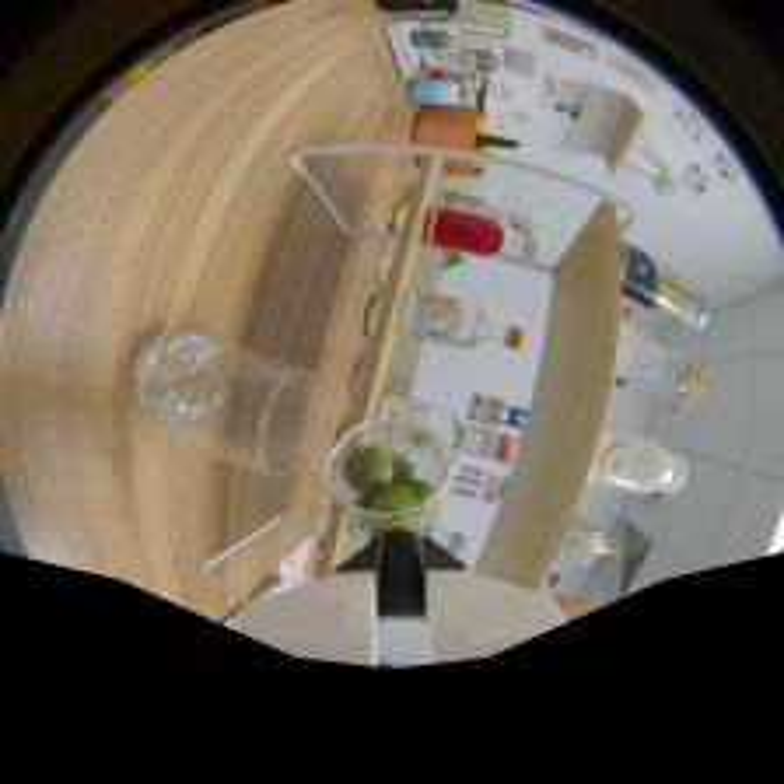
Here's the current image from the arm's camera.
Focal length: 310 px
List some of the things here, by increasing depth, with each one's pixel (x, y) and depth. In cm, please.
1. clear drinking glass: [225, 400]; 13.5 cm
2. clear glass bottle: [582, 540]; 20.4 cm
3. clear glass bottle: [425, 316]; 22.4 cm
4. red bottle: [446, 229]; 22.9 cm

